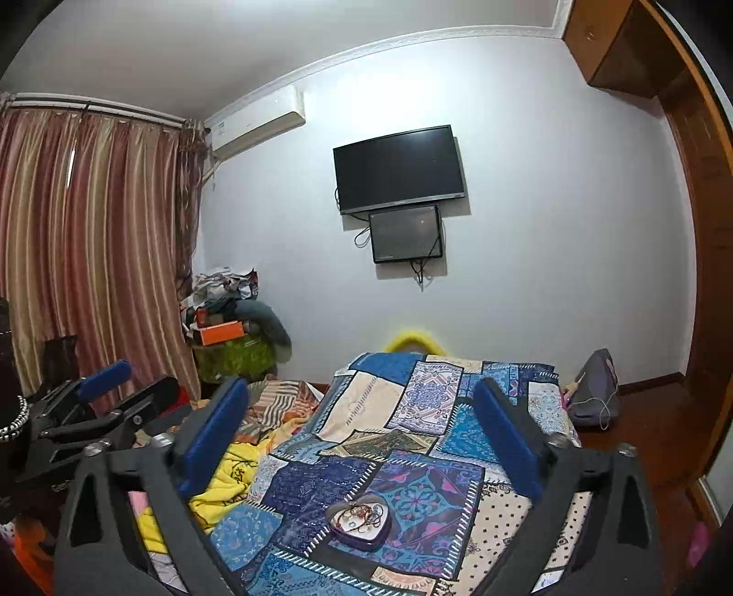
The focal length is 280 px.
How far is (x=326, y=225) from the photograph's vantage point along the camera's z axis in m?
1.750

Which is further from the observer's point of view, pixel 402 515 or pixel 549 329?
pixel 549 329

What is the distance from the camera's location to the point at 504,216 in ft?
4.431

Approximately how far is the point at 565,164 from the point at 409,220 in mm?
1022

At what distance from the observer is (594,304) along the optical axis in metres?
1.213

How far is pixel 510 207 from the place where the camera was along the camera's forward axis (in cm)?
132.9

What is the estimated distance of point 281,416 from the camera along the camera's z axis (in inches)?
42.69

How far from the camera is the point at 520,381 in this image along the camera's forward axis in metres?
0.770

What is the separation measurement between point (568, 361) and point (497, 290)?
654 mm

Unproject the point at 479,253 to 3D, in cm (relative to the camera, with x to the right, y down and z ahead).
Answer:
(67.4, -27.3, 144.2)

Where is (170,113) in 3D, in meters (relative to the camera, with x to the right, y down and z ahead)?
(-1.642, -1.664, 1.652)

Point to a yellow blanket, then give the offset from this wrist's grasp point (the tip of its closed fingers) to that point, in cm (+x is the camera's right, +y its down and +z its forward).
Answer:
[229, 477], offset (-31.3, 38.9, 41.6)

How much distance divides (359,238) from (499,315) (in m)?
0.941

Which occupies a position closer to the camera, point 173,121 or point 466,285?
point 466,285

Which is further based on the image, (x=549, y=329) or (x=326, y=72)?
(x=326, y=72)

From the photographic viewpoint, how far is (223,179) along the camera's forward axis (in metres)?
2.024

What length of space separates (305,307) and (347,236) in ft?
1.829

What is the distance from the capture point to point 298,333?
1.952 meters
